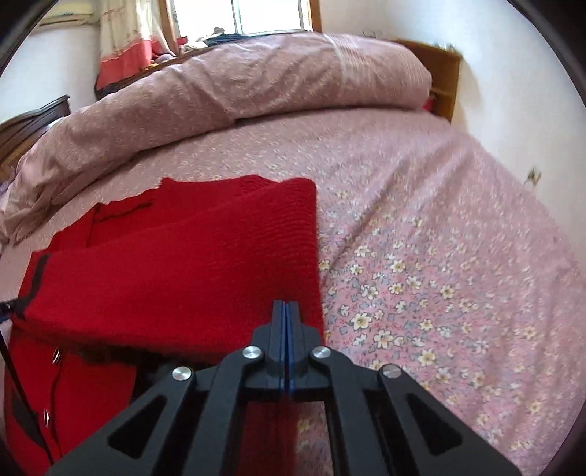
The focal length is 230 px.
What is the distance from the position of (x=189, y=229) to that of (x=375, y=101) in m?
0.463

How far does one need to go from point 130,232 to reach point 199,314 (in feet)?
0.546

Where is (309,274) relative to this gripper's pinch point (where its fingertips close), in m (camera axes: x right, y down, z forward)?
(0.014, -0.023, 0.002)

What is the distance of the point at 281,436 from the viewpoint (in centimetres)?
8.6

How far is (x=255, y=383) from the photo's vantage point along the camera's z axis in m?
0.066

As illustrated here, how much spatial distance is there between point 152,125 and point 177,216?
26.3cm

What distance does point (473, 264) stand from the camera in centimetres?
13.4

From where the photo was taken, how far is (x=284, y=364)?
75 mm

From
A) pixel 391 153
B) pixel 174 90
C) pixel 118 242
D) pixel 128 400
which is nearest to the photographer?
pixel 128 400

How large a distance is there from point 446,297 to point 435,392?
66 millimetres

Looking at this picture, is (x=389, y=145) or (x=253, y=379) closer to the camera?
(x=253, y=379)

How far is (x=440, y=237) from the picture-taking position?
0.157 meters

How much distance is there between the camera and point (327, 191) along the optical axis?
0.690 feet

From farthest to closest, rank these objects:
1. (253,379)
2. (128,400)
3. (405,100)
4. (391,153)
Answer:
1. (405,100)
2. (391,153)
3. (128,400)
4. (253,379)

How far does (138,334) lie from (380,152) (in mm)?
312

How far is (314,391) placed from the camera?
0.064m

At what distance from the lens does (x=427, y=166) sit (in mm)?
221

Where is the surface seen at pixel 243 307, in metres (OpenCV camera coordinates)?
(-0.023, 0.032, 0.121)

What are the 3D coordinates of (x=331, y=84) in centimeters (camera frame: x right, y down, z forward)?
(9.3, -32.2, 33.9)

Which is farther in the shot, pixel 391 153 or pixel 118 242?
pixel 391 153

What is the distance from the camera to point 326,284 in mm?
147

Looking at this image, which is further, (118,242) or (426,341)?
(118,242)

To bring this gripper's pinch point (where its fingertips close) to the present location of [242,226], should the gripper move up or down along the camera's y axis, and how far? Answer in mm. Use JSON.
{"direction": "up", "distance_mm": 53}

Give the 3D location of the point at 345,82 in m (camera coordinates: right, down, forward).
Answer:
(0.123, -0.334, 0.339)

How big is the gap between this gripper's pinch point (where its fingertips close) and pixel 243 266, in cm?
3.7

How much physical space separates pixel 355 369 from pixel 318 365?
0.013 metres

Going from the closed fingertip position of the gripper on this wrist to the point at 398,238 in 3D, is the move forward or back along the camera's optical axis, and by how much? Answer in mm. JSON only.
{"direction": "forward", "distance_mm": 34}
